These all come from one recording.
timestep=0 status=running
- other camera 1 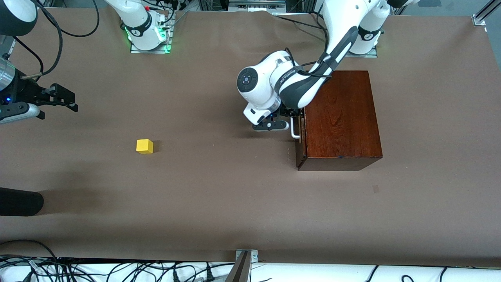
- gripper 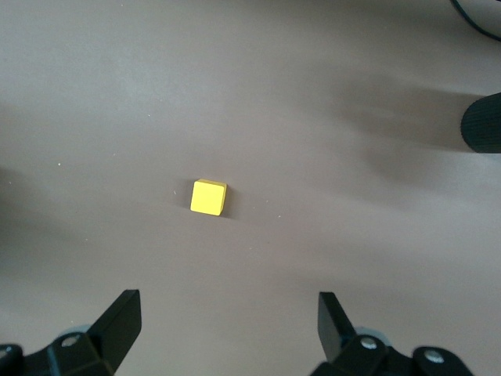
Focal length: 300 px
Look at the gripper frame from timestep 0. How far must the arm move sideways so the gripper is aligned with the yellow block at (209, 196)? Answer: 5.7 cm to the left
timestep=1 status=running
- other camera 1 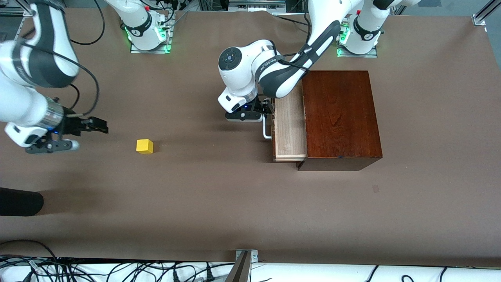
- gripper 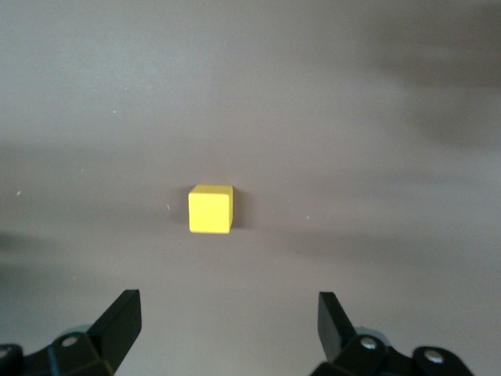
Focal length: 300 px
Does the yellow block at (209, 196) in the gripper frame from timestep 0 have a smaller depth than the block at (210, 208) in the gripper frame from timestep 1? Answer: No
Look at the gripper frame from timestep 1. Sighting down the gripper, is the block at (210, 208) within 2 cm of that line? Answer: No
